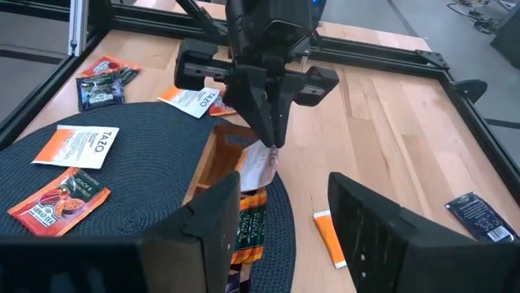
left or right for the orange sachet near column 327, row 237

Right.

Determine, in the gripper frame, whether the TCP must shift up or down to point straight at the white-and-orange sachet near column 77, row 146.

Down.

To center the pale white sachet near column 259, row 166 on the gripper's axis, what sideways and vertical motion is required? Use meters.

0.012 m to the left, 0.054 m down.

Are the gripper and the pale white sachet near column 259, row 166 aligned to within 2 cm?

No.

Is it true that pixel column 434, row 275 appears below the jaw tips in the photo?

Yes.

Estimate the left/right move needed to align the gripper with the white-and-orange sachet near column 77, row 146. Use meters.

0.248 m to the left.

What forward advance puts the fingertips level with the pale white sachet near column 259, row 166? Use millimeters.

Roughly 137 mm.

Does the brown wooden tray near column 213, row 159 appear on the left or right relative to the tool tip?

Left.

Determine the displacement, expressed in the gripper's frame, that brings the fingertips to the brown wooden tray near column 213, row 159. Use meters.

0.071 m to the left, 0.081 m down, 0.213 m forward.

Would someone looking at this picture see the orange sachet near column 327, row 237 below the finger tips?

Yes.

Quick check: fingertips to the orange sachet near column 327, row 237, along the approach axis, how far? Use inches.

Roughly 6.3 in.

